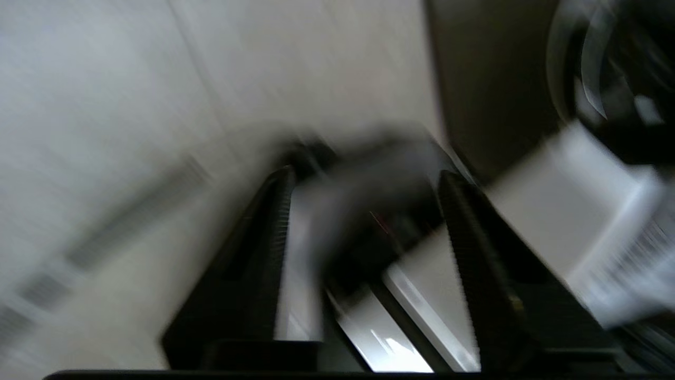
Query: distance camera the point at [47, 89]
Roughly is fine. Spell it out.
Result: forty-five centimetres
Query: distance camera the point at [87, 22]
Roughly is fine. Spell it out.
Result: forty-seven centimetres
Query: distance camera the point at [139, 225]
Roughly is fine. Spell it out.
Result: fifty-five centimetres
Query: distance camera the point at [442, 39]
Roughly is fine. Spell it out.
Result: eighty-two centimetres
